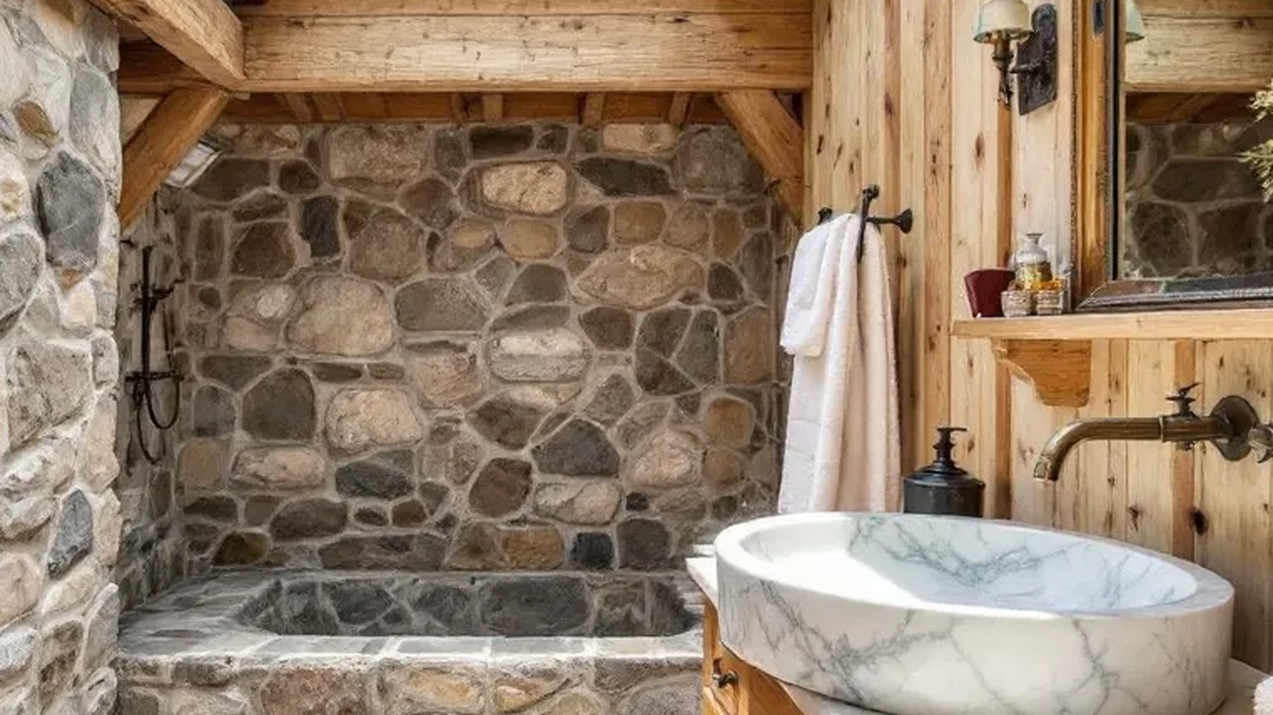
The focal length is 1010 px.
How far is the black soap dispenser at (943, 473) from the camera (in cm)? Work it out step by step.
Edges: (943, 425), (943, 516)
Physical size ≈ 14.4 cm
Apparent size = 516 - 425 = 91 px
Depth = focal length · physical size / apparent size = 1010 · 14.4 / 91 = 159.8 cm
